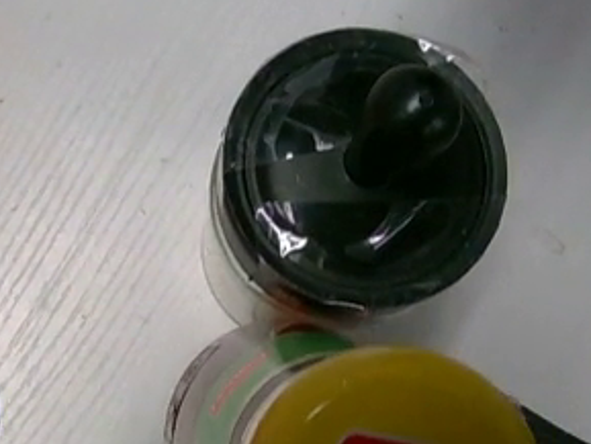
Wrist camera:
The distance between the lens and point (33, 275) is 262 mm.
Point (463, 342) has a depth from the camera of 278 mm.
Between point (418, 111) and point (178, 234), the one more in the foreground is point (418, 111).
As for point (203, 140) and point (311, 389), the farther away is point (203, 140).
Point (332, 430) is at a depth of 81 mm.
